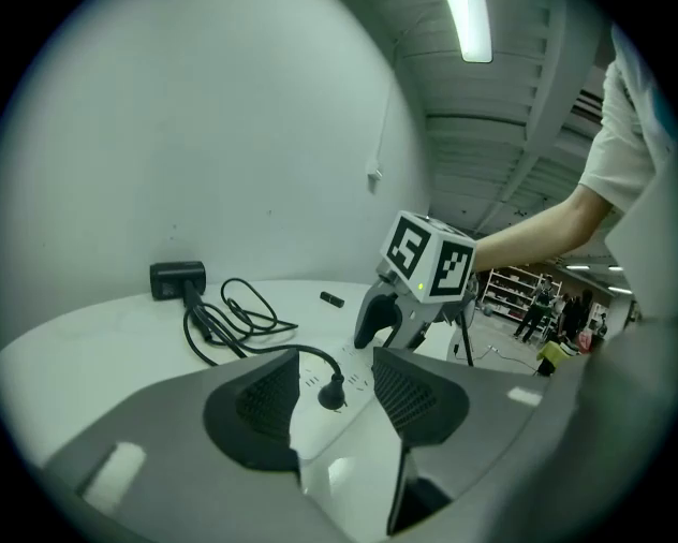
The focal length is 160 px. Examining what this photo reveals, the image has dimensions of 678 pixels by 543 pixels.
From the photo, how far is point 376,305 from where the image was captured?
0.227 meters

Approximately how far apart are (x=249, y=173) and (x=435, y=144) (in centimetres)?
270.5

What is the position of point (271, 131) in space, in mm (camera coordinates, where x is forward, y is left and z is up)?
(344, 186, 389)

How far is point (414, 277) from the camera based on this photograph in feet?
0.452

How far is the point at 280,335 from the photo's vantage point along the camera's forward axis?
0.864ft

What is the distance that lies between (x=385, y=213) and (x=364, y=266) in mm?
406

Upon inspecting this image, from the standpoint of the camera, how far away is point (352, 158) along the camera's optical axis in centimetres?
62.9

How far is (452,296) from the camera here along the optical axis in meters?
0.136

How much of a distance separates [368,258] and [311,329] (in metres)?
0.796

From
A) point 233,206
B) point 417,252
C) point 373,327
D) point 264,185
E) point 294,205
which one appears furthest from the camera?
point 294,205

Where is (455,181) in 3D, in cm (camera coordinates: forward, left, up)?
(256.6, -232.8, 179.4)

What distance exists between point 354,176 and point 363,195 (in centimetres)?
12.3

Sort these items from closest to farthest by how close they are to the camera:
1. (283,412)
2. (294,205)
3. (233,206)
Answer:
(283,412), (233,206), (294,205)

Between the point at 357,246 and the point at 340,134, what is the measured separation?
547mm

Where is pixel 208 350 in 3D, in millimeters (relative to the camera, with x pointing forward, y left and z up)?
(177, 183, -111)

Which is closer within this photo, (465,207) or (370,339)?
(370,339)

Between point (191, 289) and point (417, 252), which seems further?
point (191, 289)

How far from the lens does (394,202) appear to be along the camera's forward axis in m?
1.116

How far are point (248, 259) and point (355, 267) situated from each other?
623mm

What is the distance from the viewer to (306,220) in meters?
0.551

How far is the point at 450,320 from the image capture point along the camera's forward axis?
159mm

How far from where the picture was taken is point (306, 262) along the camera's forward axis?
2.005ft

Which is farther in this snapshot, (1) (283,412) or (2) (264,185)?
(2) (264,185)
